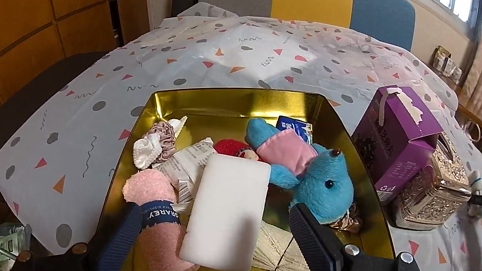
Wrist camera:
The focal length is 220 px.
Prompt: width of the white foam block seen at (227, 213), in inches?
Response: That'd be about 2.3 inches.

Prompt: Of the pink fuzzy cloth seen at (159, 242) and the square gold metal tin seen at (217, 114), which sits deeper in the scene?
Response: That would be the square gold metal tin.

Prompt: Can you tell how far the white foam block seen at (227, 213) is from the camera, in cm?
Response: Roughly 16.9 centimeters.

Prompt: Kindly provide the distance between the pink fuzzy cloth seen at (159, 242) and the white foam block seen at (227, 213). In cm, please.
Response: Around 6.4 centimeters, point to point.

